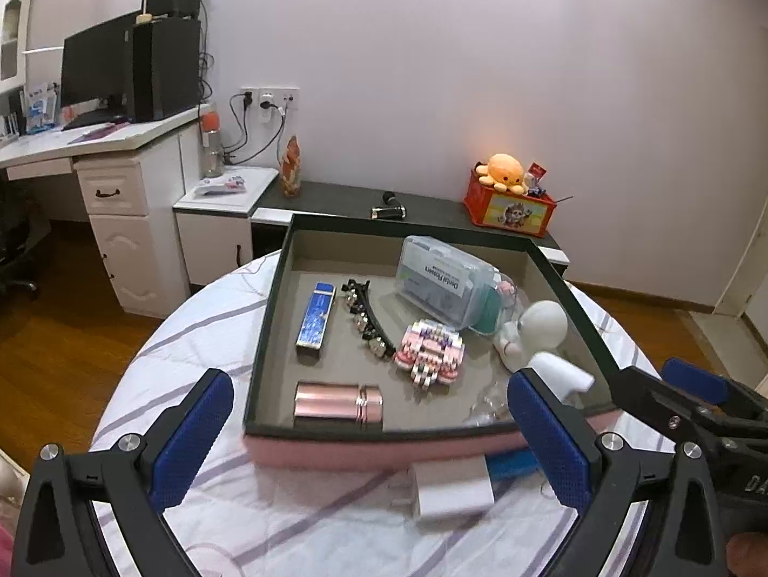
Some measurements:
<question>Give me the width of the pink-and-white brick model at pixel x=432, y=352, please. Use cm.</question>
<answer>Roughly 5 cm.</answer>
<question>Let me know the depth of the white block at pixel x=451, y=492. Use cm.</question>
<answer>17 cm from the camera.</answer>
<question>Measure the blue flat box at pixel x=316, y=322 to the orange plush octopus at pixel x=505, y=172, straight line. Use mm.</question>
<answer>Best guess: 1075 mm.</answer>
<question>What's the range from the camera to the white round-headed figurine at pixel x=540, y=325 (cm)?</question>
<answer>The depth is 24 cm.</answer>
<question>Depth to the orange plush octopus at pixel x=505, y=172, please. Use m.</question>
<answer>It's about 1.10 m away.</answer>
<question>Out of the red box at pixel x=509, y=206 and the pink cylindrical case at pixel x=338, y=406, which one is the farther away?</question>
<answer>That would be the red box.</answer>
